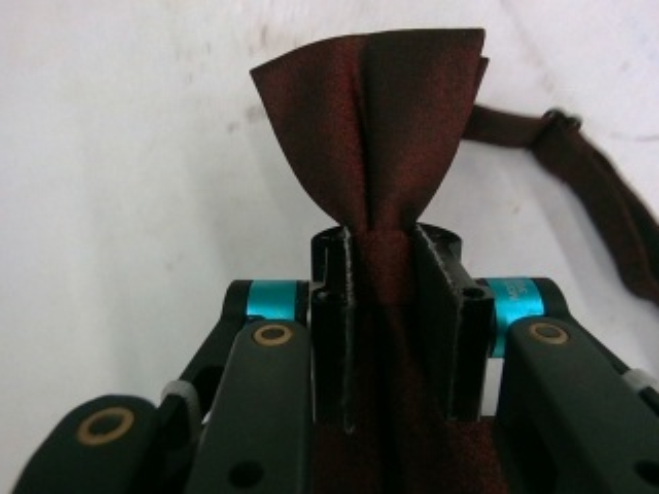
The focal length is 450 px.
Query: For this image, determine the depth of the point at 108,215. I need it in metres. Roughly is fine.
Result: Around 0.15 m.
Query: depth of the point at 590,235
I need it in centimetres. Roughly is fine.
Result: It's roughly 14 cm from the lens.
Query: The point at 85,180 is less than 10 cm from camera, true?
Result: no
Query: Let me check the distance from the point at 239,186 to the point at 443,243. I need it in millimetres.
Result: Approximately 82 mm.
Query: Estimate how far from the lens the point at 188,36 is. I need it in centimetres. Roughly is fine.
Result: The depth is 17 cm.
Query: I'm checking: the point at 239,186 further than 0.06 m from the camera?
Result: yes
